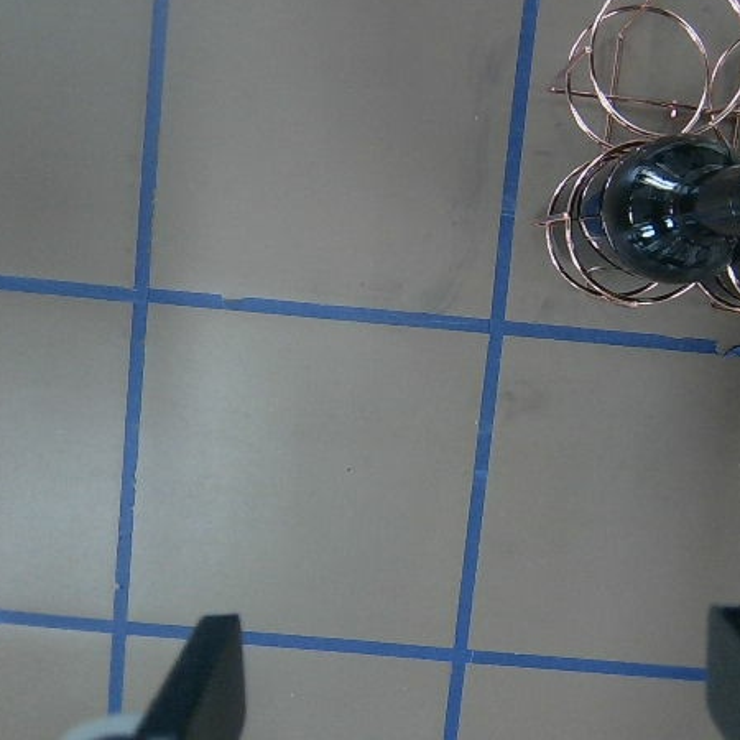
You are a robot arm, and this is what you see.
**If the robot was trying to centre the bottle seen at x=691, y=216, did its aim overshoot to the left?**
yes

**Should someone behind the camera, looking the same way, grab the bottle seen at x=691, y=216 with their right or left hand to avoid reaching across their body?**
right

